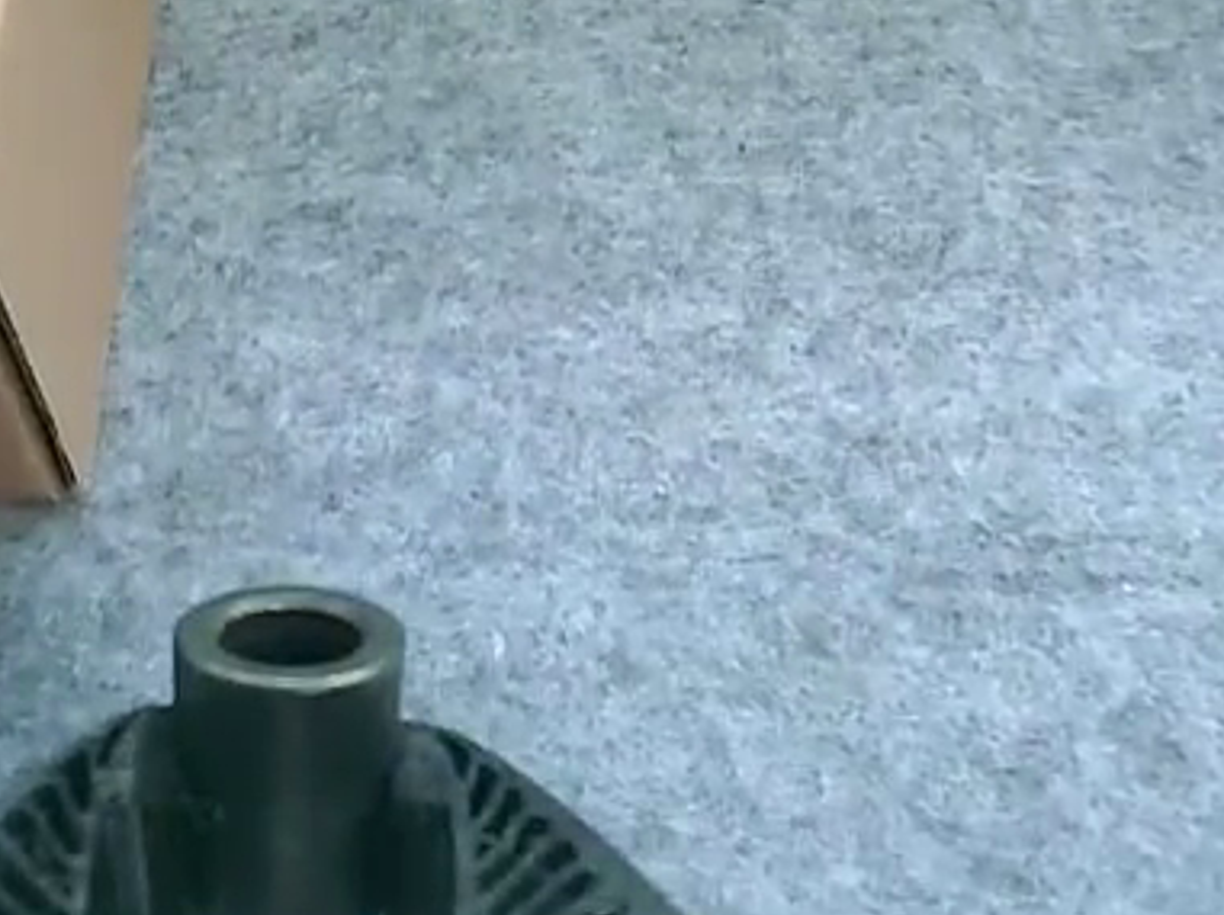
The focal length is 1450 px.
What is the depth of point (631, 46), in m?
0.252
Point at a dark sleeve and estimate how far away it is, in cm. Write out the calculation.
Location: (287, 855)
Endpoints: (146, 820), (393, 820)
Span in the image = 393 - 146 = 247 px
Real span ~ 2.1 cm
Distance = focal length * real span / span in the image = 1450 * 2.1 / 247 = 12.3 cm
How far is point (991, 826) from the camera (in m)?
0.181
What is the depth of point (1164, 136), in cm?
23.9
